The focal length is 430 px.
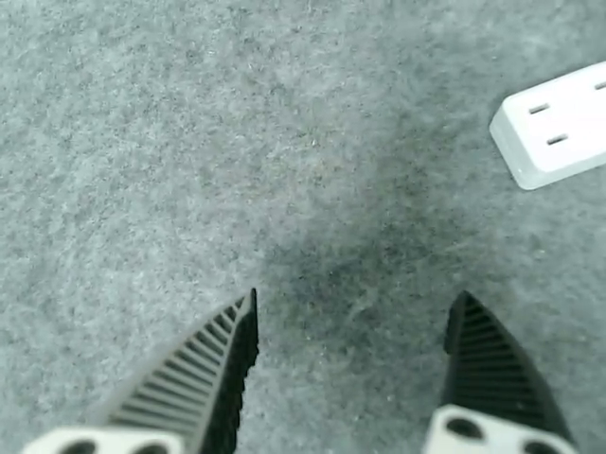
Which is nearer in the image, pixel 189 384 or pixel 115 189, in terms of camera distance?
pixel 189 384

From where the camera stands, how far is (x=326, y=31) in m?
0.144

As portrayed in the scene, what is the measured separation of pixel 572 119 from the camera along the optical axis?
4.49 inches

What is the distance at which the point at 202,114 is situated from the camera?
0.148 metres

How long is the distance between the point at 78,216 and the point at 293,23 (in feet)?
0.327

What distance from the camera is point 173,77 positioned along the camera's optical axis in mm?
151

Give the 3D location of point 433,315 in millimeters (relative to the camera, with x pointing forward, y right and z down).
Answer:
(132, 43, 28)

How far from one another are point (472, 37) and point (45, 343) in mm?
174

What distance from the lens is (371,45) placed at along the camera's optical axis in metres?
0.141

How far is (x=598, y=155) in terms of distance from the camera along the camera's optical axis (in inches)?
4.47

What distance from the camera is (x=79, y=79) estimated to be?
15.6 cm

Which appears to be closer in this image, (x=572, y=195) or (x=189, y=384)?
(x=189, y=384)

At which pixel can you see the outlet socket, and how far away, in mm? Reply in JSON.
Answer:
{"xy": [554, 132], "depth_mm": 115}

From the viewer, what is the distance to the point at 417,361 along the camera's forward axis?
13.0 cm

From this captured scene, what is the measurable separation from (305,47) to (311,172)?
0.043 meters

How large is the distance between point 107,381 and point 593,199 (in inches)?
6.48

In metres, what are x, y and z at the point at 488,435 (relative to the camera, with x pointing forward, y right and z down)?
(0.070, 0.032, 0.035)
